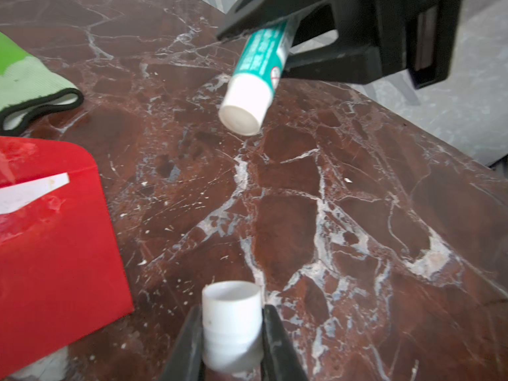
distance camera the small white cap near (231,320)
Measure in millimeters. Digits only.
67
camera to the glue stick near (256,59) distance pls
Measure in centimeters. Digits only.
10.5
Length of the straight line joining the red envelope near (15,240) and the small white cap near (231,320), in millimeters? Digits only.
149
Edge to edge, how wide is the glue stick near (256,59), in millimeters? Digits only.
22
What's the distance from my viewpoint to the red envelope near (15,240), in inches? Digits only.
5.3
